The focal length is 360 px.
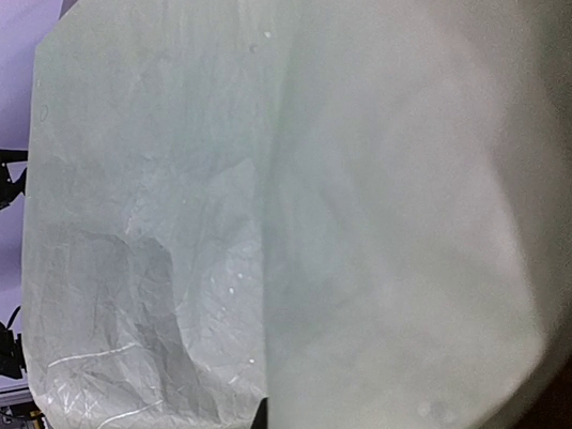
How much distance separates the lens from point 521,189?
0.209 ft

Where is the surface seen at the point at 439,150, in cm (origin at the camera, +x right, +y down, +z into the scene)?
(3.5, -1.5, 7.7)

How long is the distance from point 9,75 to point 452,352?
27.53 inches

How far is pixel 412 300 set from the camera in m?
0.082

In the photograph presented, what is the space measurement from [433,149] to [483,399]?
60 millimetres

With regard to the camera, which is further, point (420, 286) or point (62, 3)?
point (62, 3)

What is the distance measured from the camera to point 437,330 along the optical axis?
0.254ft

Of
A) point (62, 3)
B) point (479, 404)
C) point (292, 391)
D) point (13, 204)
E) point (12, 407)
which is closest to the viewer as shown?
point (479, 404)

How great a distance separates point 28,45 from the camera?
0.471 m

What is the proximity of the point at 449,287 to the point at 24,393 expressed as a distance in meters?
0.941

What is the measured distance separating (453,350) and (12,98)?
27.19 inches

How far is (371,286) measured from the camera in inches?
3.54

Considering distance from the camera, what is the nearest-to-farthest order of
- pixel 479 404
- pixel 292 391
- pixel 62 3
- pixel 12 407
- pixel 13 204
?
pixel 479 404
pixel 292 391
pixel 62 3
pixel 13 204
pixel 12 407

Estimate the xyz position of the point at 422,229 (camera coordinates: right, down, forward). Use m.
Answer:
(0.032, 0.003, 0.081)

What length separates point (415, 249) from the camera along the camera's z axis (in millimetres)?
82

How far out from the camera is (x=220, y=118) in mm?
133

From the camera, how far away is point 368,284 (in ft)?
0.298

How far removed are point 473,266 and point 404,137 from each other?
0.034 meters

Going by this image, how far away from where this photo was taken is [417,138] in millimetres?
81

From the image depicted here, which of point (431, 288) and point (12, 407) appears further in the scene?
point (12, 407)

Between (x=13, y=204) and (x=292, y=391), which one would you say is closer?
(x=292, y=391)

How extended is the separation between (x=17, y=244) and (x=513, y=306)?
75.5 centimetres

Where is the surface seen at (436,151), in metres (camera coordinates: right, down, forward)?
(0.035, -0.014, 0.078)
